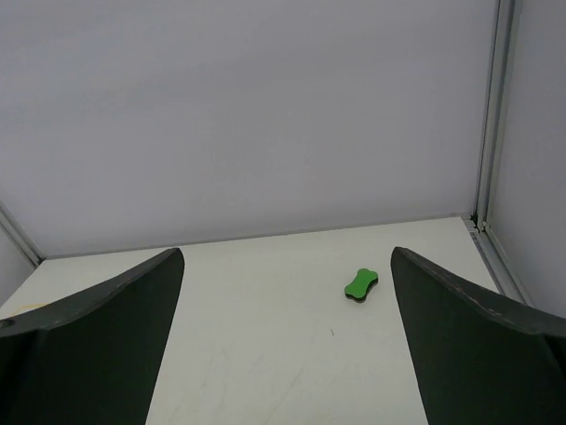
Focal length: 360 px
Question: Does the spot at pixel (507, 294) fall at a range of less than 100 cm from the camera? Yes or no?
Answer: Yes.

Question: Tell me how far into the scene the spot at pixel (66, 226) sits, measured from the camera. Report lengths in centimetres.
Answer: 97.3 cm.

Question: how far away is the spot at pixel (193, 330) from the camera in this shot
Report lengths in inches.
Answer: 27.4 in.

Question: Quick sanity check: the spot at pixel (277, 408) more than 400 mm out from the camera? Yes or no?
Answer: Yes.

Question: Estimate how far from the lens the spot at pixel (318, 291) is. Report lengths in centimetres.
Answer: 70.9 cm.

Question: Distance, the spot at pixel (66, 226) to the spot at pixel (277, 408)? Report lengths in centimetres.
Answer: 76.3 cm.

